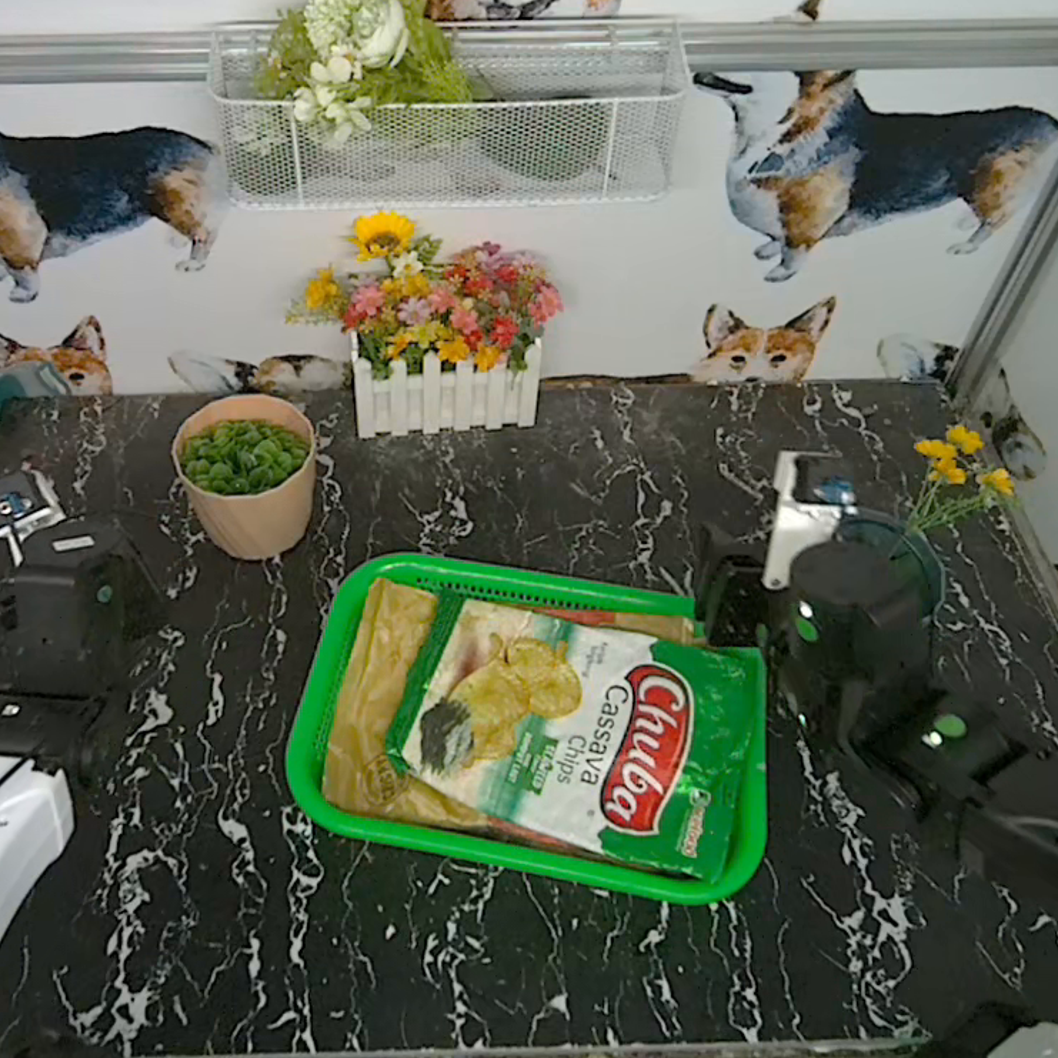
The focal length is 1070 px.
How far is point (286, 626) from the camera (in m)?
1.05
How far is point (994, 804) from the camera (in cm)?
54.7
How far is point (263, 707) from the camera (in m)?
0.99
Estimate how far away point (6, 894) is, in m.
0.52
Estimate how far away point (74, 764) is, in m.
0.58
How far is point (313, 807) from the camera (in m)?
0.82
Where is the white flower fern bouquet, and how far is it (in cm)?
(360, 46), 79.9 cm
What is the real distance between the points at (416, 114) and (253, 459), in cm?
35.7
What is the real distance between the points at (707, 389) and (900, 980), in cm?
65.7
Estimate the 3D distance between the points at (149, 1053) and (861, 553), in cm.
63.0
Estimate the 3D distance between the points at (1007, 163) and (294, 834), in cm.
94.1
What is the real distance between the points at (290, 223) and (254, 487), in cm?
29.4
